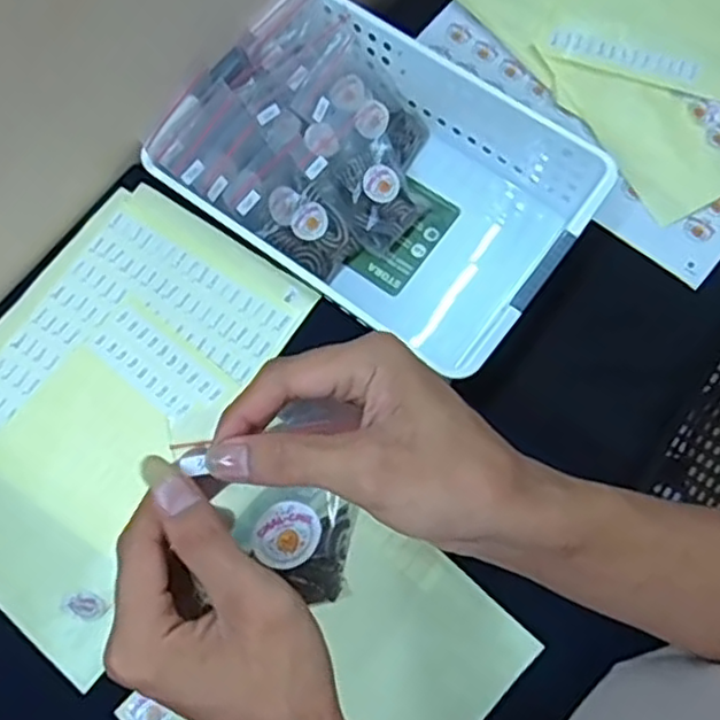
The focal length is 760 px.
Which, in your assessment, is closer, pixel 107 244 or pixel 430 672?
pixel 430 672

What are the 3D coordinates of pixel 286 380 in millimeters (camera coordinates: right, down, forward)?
(-29, 8, 293)

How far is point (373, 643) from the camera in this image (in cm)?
47.9

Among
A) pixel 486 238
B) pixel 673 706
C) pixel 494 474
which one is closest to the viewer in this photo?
pixel 494 474

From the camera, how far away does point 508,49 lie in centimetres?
69.1

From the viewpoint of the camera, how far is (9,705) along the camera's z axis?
563 millimetres

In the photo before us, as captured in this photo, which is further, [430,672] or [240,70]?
[240,70]

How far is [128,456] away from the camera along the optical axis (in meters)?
0.51

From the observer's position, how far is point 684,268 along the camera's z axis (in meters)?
0.63

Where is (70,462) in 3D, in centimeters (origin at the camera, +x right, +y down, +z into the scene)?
(-19.7, 7.0, 50.6)

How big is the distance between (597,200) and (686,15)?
0.24 metres

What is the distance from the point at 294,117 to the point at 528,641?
0.42 metres

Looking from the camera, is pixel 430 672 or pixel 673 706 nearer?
pixel 673 706

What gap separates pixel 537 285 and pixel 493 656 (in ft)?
0.81

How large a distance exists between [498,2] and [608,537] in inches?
22.59

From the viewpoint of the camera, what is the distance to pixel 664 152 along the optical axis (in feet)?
2.17

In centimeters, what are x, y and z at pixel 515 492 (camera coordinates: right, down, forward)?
(5.6, 4.8, 28.0)

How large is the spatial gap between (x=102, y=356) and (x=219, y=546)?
29.0cm

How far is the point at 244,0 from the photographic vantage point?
40.88 inches

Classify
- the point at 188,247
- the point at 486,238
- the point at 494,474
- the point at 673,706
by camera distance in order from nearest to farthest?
the point at 494,474
the point at 673,706
the point at 188,247
the point at 486,238

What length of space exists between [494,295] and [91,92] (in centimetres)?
42.0

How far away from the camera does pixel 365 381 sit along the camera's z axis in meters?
0.29

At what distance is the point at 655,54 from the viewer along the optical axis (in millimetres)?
679
